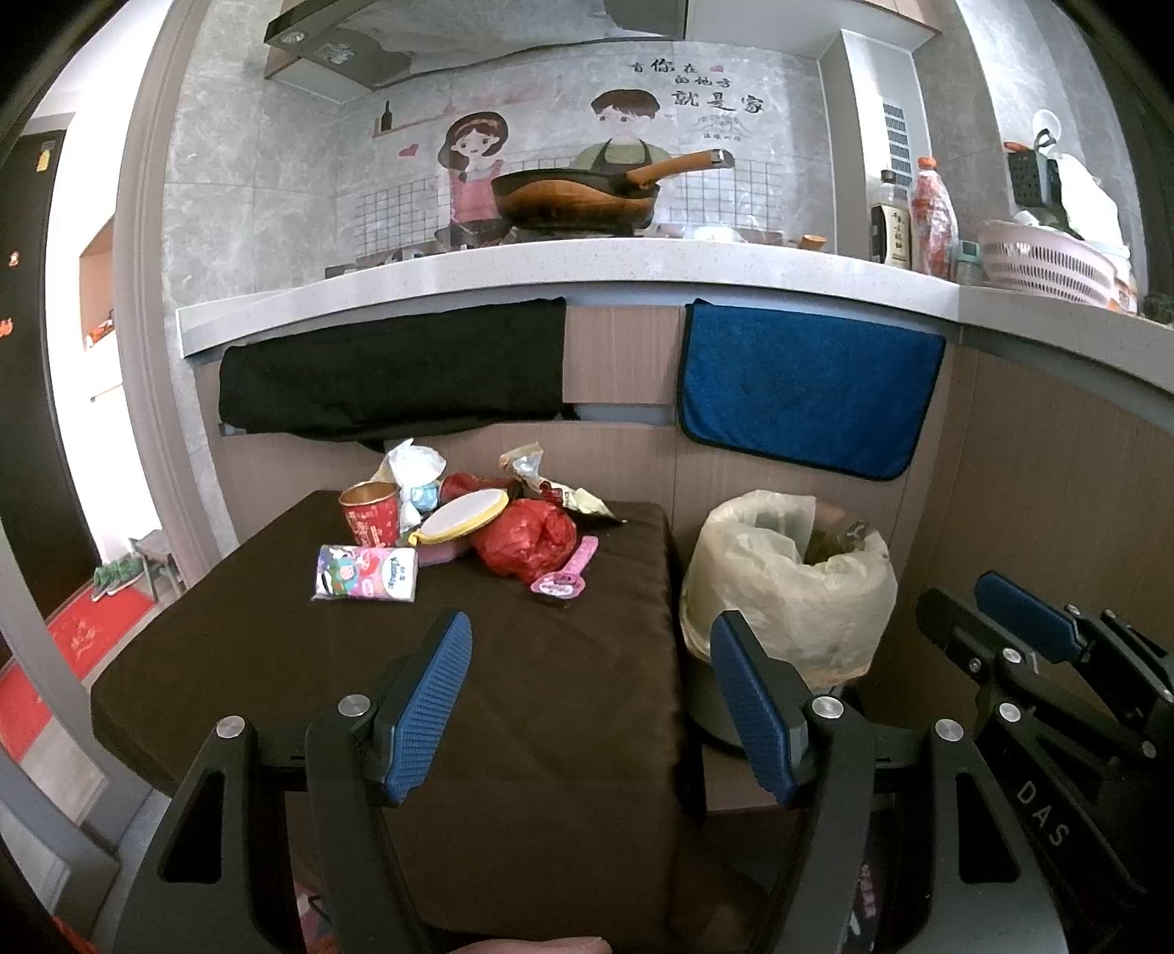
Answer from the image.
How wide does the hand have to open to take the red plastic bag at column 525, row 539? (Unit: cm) About 9.9 centimeters
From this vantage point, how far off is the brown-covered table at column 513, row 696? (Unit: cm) About 31.8 centimeters
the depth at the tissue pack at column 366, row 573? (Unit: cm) About 40.8 centimeters
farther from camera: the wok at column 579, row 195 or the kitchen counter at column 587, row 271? The wok
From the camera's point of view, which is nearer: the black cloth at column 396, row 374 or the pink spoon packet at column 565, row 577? The pink spoon packet
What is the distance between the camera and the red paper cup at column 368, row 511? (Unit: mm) About 453 millimeters
